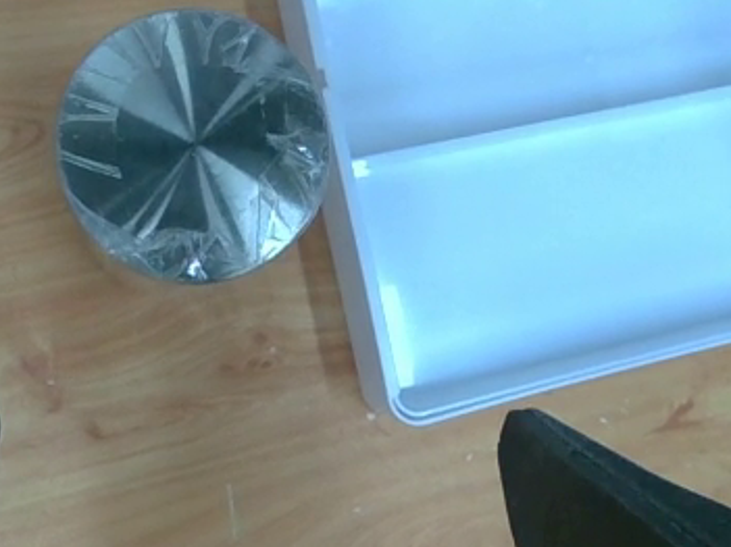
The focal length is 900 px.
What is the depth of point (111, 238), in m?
0.218
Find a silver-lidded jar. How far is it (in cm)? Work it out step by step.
Position in the image: (190, 115)
Endpoints: (180, 12), (206, 281)
Apparent size = sqrt((206 - 180)^2 + (281 - 12)^2) = 270 px
Real size: about 6.7 cm
Depth = focal length * real size / apparent size = 900 * 6.7 / 270 = 22.3 cm
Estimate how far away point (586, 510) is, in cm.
10.9
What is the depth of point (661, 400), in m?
0.405
